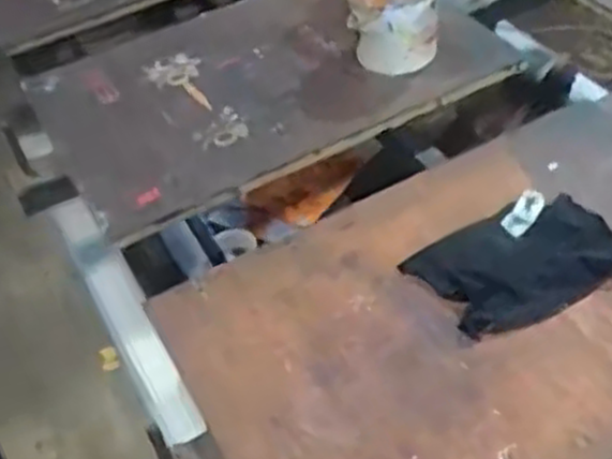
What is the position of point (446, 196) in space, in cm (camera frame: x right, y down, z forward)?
(15.7, -3.7, 93.6)

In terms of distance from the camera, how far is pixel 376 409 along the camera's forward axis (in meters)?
0.753

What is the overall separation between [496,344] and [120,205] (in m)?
0.469

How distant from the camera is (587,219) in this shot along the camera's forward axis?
34.81 inches

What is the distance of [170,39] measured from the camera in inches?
55.05

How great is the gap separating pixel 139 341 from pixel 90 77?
0.944 metres

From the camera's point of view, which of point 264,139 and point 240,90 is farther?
point 240,90

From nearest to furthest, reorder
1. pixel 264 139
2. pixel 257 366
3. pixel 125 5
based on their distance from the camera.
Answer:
pixel 257 366
pixel 264 139
pixel 125 5

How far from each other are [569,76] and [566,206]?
64.98 inches

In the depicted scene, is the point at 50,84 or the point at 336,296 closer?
the point at 336,296

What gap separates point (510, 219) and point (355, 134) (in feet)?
0.830

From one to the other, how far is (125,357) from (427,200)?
1.295 m

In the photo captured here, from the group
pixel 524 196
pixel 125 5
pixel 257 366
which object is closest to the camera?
pixel 257 366

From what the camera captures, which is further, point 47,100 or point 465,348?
point 47,100

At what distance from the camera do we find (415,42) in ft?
3.674

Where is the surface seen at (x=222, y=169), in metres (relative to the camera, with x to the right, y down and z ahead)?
(-0.099, -0.070, 0.995)

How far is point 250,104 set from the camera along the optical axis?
116.9cm

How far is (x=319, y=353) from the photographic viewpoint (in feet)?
2.674

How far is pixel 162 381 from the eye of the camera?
2055 millimetres

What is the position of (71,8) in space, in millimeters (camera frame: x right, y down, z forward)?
(-395, -373, 1425)

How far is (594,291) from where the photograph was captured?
2.723 feet

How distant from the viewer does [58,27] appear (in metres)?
1.427

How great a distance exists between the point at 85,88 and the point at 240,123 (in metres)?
0.286
